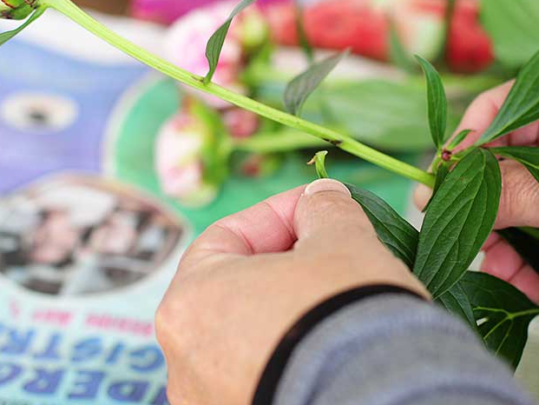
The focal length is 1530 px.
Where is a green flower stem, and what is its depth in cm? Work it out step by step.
Position in the image: (227, 94)
Edge pixels: (42, 3), (430, 184)
Size in the image = sqrt((430 - 42)^2 + (184 - 3)^2) = 428 px
Physical size ≈ 16.1 cm
Depth = focal length * physical size / size in the image = 1530 * 16.1 / 428 = 57.6 cm
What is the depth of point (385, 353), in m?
0.469
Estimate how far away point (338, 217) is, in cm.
54.4
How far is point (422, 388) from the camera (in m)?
0.456
